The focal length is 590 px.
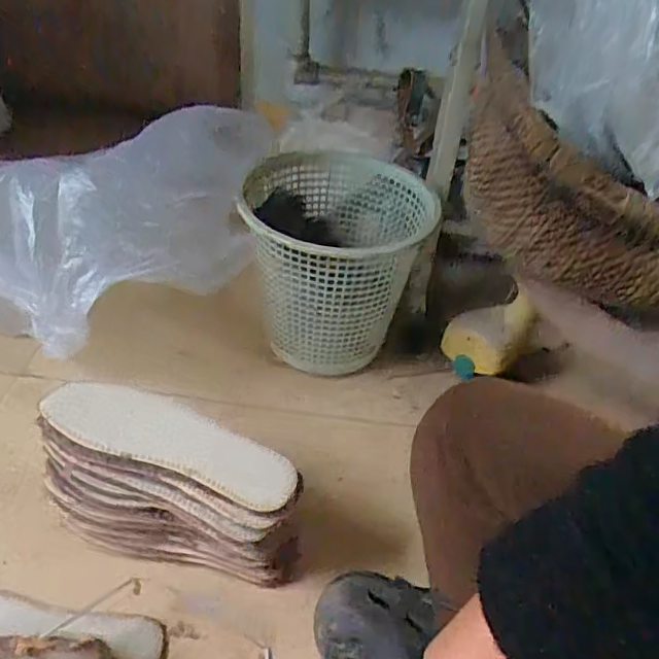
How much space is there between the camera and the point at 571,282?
2.043 ft

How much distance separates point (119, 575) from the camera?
1.930 feet

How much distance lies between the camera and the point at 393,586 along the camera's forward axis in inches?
19.63

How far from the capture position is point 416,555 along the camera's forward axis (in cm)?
64.7

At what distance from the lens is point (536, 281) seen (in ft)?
2.129

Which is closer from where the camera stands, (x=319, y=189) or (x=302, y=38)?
(x=319, y=189)

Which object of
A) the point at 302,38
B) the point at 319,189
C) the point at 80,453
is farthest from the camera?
the point at 302,38

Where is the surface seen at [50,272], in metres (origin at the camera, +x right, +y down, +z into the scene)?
(-0.291, -0.060, 0.618)

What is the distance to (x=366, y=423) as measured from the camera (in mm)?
789

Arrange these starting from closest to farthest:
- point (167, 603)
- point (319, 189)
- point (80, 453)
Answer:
point (80, 453) → point (167, 603) → point (319, 189)

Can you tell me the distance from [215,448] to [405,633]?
0.220m

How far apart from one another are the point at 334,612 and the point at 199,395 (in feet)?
1.281

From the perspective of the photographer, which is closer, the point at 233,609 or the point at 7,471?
the point at 233,609

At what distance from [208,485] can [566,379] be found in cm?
55.1

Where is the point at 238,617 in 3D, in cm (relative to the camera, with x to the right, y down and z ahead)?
(-8.8, 27.8, 57.1)

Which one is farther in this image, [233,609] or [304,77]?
[304,77]

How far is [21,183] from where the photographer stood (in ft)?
2.084

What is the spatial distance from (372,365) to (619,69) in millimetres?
501

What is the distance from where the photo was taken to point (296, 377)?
839 millimetres

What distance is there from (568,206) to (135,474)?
18.20 inches

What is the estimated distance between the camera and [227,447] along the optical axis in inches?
20.79

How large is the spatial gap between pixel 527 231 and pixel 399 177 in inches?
10.70

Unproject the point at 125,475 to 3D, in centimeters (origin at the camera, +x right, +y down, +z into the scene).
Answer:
(-17.9, 12.8, 51.8)
